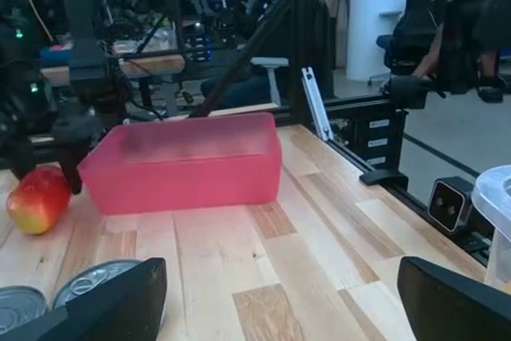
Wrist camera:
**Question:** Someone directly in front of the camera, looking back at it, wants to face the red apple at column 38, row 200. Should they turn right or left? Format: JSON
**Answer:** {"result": "right"}

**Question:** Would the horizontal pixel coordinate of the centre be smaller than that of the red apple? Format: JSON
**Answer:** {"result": "no"}

